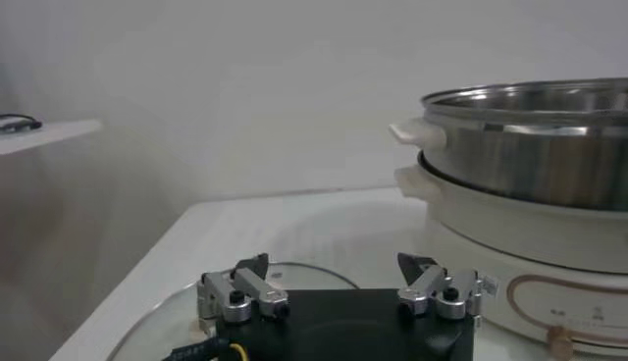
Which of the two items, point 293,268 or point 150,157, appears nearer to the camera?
point 293,268

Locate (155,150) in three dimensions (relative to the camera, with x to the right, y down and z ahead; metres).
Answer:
(-0.353, -0.072, 0.700)

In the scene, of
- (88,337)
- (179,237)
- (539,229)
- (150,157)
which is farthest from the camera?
(150,157)

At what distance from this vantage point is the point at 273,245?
20.53 inches

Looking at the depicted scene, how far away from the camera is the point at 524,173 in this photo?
0.254 meters

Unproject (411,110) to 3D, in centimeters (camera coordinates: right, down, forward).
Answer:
(19.7, -15.3, 67.1)

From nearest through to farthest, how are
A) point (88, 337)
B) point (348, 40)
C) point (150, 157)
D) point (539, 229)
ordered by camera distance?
point (539, 229), point (88, 337), point (348, 40), point (150, 157)

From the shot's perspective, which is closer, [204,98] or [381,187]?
[204,98]

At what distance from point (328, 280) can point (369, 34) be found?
46.9 cm

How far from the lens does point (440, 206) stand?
0.336 meters

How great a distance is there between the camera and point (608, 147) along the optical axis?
0.719 feet

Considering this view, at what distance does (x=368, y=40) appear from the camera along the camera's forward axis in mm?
625

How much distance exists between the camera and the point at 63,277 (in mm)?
814

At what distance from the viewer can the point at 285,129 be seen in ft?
2.249

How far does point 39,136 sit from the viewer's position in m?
0.468

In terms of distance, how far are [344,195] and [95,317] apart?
47.0 cm

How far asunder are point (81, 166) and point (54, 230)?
194mm

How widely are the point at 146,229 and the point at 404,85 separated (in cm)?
67.1

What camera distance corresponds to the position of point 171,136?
690mm

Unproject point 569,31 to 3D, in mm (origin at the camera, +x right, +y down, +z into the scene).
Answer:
(486, -291, 613)

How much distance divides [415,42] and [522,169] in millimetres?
455

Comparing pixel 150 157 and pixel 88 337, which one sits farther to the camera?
pixel 150 157

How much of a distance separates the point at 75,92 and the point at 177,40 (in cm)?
24.6
